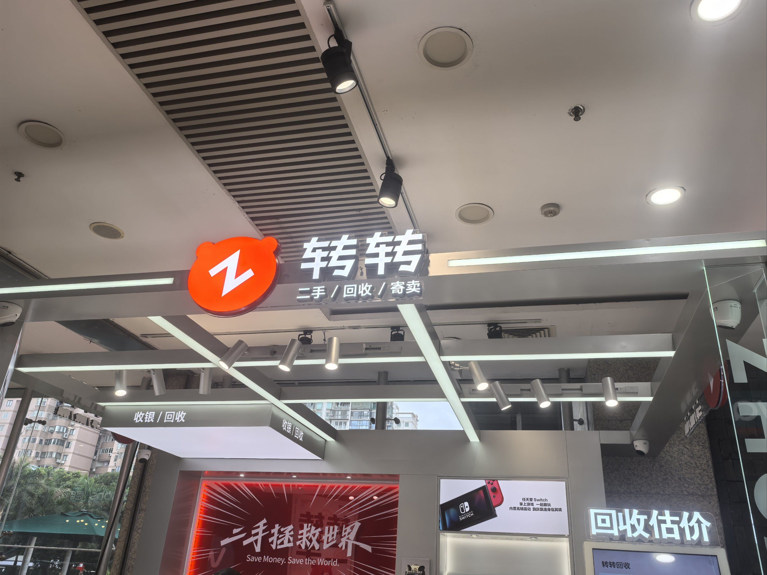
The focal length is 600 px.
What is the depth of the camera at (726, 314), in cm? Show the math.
Edge pixels: (727, 299), (727, 328)
Physical size ≈ 11.2 cm
Size in pixels = 328 − 299 = 29 px
Distance from the camera = focal length × physical size / size in pixels = 600 × 11.2 / 29 = 231.7 cm
